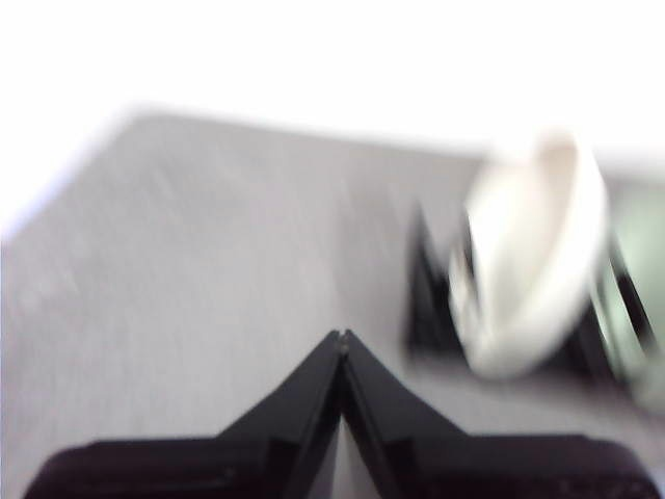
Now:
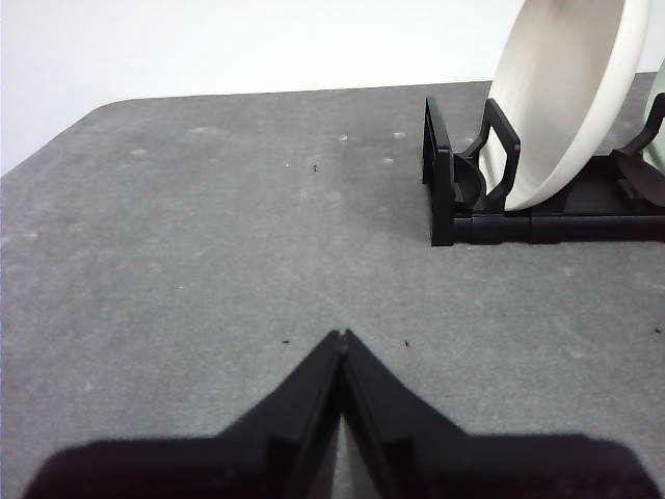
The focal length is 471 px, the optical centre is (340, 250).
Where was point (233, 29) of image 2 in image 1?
[262, 59]
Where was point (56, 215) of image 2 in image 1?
[92, 255]
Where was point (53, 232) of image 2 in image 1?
[90, 276]
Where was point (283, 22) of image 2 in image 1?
[309, 60]
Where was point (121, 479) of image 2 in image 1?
on the gripper
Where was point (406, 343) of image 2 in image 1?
hidden
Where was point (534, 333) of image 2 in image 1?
hidden
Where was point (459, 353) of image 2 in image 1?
hidden
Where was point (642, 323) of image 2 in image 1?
hidden
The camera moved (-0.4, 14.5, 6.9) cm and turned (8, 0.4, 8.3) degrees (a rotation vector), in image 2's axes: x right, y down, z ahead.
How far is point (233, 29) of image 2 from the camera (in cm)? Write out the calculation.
Match in image 1: (262, 59)
Lens distortion: small
With the camera's turn undone = (262, 59) rotated by (-8, -0.4, -8.3) degrees = (241, 144)
Disparity in y = 144 - 29 = 115 px
Pixels from centre = 144 - 250 = -106 px
Depth = (focal length * move down - pixels from centre * move ahead) / disparity = (471 * 14.5 - (-106) * 6.9) / 115 = (6829.5 - (-731.4)) / 115 = 7560.9 / 115 = 65.7 cm
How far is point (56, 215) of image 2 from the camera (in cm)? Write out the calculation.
Match in image 1: (92, 255)
Lens distortion: small
With the camera's turn undone = (92, 255) rotated by (-8, -0.4, -8.3) degrees = (92, 358)
Disparity in y = 358 - 215 = 143 px
Pixels from centre = 358 - 250 = 108 px
Depth = (focal length * move down - pixels from centre * move ahead) / disparity = (471 * 14.5 - 108 * 6.9) / 143 = (6829.5 - 745.2) / 143 = 6084.3 / 143 = 42.5 cm
